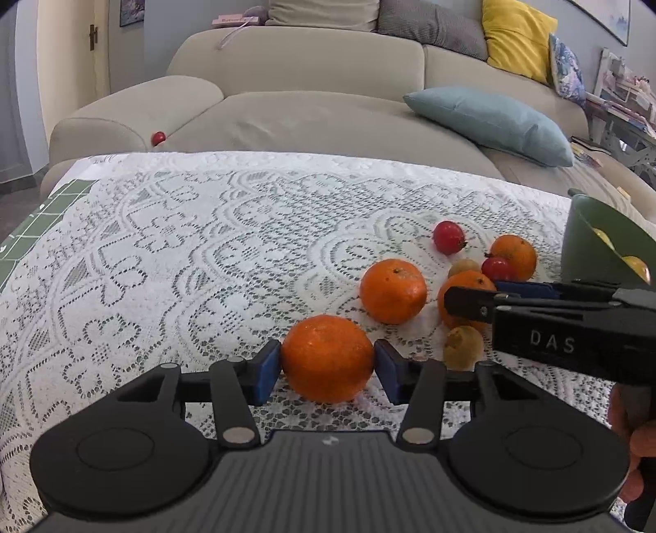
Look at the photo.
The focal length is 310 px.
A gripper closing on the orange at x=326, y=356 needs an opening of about 4.3 cm.
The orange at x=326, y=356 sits 13.1 cm from the camera.
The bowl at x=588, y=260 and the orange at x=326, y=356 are 23.3 cm apart.
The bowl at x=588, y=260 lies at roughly 19.0 cm from the camera.
